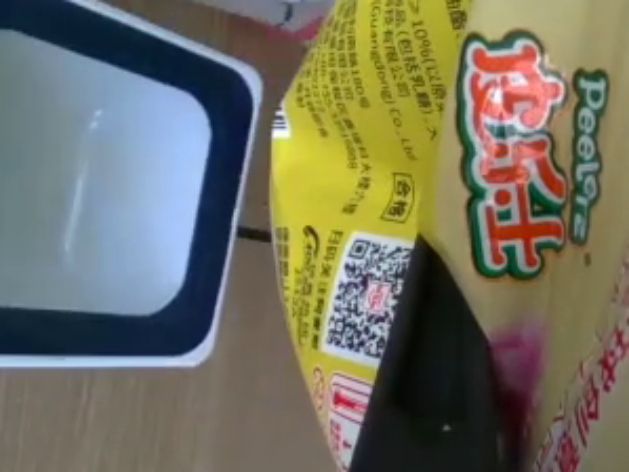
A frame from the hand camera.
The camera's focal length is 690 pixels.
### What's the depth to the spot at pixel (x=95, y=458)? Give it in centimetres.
Roughly 25.8 cm

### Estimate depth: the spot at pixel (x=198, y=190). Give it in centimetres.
Roughly 19.7 cm

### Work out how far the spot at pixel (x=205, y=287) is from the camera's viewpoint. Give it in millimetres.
Roughly 202 mm

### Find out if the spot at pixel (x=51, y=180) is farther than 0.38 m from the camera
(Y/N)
N

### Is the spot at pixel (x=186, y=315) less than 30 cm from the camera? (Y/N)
Y

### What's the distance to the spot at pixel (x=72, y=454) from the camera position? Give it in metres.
Roughly 0.251 m

